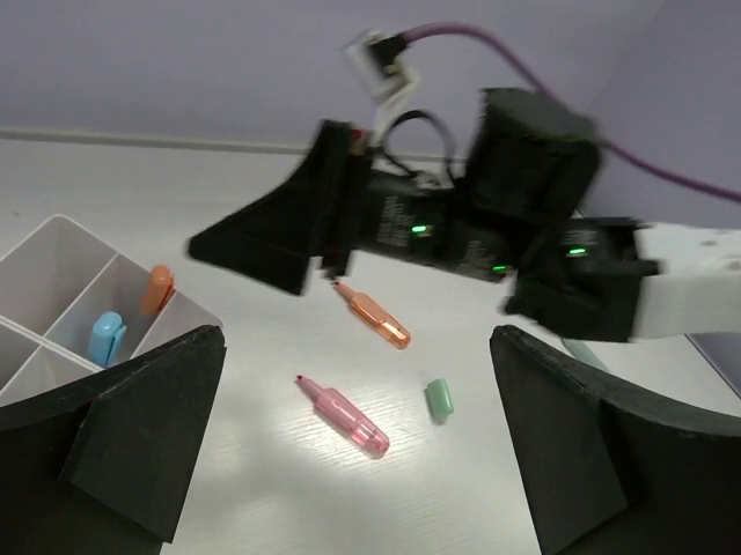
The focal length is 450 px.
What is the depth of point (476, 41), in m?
0.732
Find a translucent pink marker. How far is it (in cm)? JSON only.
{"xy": [330, 401], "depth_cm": 45.4}
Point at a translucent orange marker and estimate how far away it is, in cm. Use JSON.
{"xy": [361, 303], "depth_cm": 55.3}
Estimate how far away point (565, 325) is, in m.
0.278
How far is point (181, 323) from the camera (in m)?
0.404
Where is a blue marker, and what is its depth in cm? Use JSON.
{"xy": [109, 330], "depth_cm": 34.9}
